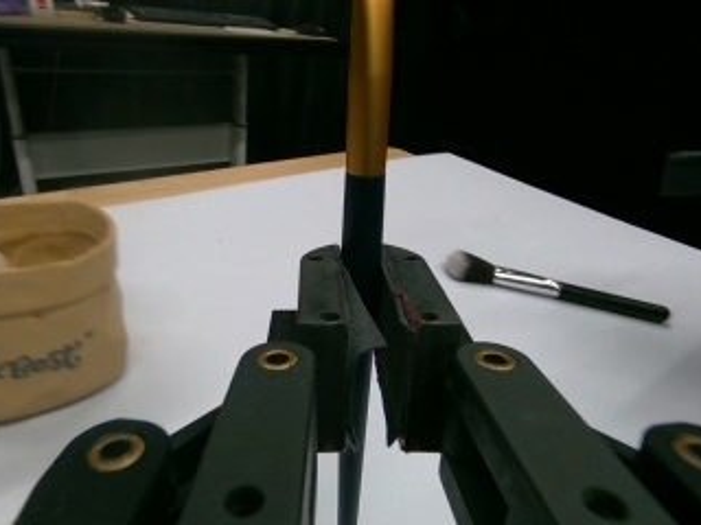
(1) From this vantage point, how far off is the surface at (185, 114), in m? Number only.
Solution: 1.742
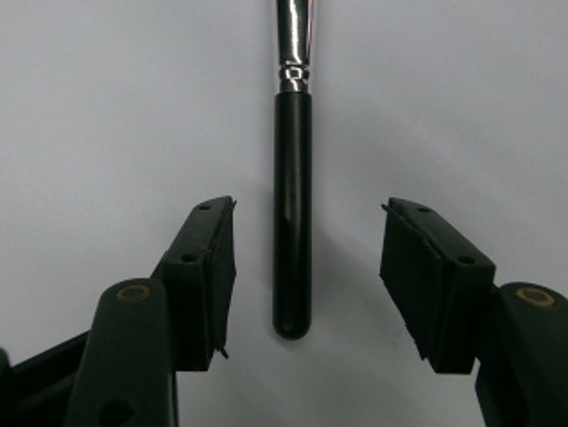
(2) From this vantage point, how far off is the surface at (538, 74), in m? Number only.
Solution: 0.133
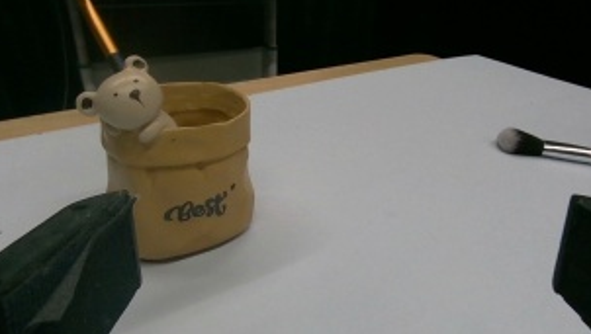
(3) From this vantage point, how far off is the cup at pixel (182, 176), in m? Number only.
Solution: 0.209
